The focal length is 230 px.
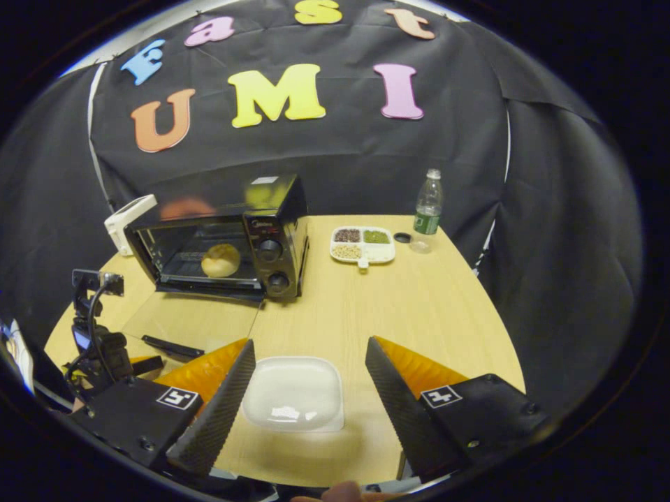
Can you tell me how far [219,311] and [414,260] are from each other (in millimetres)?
441

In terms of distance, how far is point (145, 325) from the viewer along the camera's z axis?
1.060ft

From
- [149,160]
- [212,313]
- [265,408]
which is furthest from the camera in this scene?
[149,160]

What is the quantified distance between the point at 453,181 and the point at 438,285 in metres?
0.591

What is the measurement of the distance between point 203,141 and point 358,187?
0.642 meters

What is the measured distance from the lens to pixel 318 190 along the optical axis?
2.694ft

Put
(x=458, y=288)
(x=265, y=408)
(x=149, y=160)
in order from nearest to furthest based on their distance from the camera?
(x=265, y=408) < (x=458, y=288) < (x=149, y=160)

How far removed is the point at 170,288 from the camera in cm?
38.5

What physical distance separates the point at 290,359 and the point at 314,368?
0.040 metres

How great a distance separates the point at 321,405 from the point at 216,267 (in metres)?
0.327

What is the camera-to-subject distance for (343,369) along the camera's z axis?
0.946 ft

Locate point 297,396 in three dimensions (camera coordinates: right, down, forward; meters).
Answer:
(-0.044, 0.226, 0.244)

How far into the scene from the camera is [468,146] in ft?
2.257

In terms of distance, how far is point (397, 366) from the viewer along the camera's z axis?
0.104 metres

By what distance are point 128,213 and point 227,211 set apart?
495mm

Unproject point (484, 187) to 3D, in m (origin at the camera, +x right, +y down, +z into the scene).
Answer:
(0.656, -0.310, 0.772)

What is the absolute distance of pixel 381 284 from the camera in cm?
44.3

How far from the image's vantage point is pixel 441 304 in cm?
38.7

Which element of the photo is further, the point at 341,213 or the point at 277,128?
the point at 341,213

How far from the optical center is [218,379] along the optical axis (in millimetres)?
83

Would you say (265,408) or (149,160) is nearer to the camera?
(265,408)

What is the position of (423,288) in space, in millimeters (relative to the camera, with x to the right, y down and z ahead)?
(181, 83, 427)

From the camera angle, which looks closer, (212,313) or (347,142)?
(212,313)
